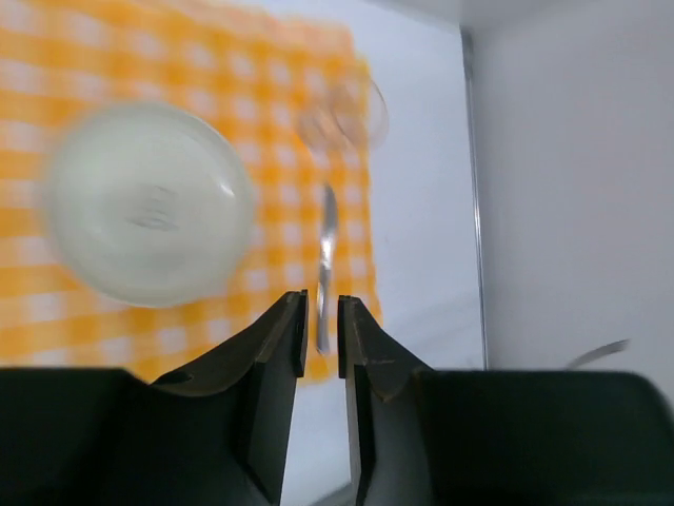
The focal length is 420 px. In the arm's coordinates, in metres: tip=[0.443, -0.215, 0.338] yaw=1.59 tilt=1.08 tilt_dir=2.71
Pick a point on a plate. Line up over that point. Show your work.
Plate: pixel (149, 210)
Spot straight below the gripper: (124, 281)
Gap right in the picture ≈ 0.020 m
Gap up in the picture ≈ 0.071 m
Picture right, in the arm's axes = (cos(yaw), sin(yaw)) = (cos(1.59), sin(1.59)) = (-0.019, 1.000)
Picture up, in the arm's axes = (-sin(yaw), cos(yaw)) = (-1.000, -0.019)
Move = gap right * picture right + gap up * picture up = 0.020 * (-0.019, 1.000) + 0.071 * (-1.000, -0.019) = (-0.071, 0.019) m
New position = tip + move = (0.443, -0.215) + (-0.071, 0.019) = (0.372, -0.196) m
Distance to move = sqrt((-0.071)^2 + 0.019^2) = 0.073 m
Lined up before moving (within 0.02 m)? 0.073 >= 0.02, so no
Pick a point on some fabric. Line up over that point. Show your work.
Fabric: pixel (74, 55)
Spot straight below the gripper: (124, 281)
Gap right in the picture ≈ -0.048 m
Gap up in the picture ≈ 0.203 m
Picture right, in the arm's axes = (cos(yaw), sin(yaw)) = (cos(1.59), sin(1.59)) = (-0.019, 1.000)
Picture up, in the arm's axes = (-sin(yaw), cos(yaw)) = (-1.000, -0.019)
Move = gap right * picture right + gap up * picture up = -0.048 * (-0.019, 1.000) + 0.203 * (-1.000, -0.019) = (-0.202, -0.052) m
New position = tip + move = (0.443, -0.215) + (-0.202, -0.052) = (0.241, -0.267) m
Distance to move = sqrt((-0.202)^2 + (-0.052)^2) = 0.209 m
Lined up before moving (within 0.02 m)? 0.209 >= 0.02, so no
